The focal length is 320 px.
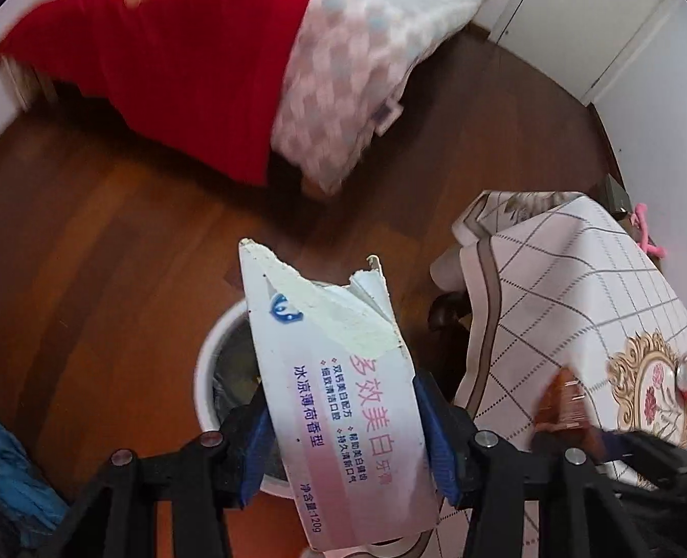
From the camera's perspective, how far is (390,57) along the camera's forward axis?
13.29 inches

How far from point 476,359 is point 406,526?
1.108 feet

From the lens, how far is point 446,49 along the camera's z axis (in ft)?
4.234

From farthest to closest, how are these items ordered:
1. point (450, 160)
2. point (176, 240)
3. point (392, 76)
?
point (450, 160) > point (176, 240) > point (392, 76)

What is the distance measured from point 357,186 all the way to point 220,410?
62.9 centimetres

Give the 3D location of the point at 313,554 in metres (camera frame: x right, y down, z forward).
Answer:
(-0.057, 0.506, 0.411)

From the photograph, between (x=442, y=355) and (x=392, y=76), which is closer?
(x=392, y=76)

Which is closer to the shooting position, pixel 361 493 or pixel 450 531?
pixel 361 493

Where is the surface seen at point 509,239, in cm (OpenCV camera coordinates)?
(22.4, -5.6, 38.1)

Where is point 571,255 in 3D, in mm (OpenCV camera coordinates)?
(262, -31, 291)

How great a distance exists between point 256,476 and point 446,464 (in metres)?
0.054

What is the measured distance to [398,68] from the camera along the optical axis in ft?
1.141

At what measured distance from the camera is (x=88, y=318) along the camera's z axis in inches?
20.81

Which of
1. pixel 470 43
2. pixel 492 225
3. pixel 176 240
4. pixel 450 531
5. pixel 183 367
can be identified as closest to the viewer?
pixel 450 531

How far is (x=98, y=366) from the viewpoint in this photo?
1.637 ft

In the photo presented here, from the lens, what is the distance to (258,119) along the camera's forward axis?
0.481 meters

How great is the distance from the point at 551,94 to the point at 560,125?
422 mm

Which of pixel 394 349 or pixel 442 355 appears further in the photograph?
pixel 442 355

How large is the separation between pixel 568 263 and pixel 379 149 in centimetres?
68.1

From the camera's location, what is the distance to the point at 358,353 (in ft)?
0.335

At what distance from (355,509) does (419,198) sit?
2.655 ft

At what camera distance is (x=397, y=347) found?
0.104 meters

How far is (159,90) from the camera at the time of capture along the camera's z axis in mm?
480
